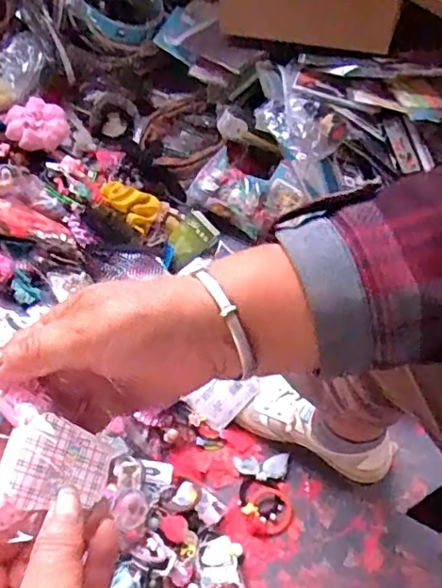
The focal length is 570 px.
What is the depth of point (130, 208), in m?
0.831
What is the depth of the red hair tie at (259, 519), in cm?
72.3
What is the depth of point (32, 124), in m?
0.910
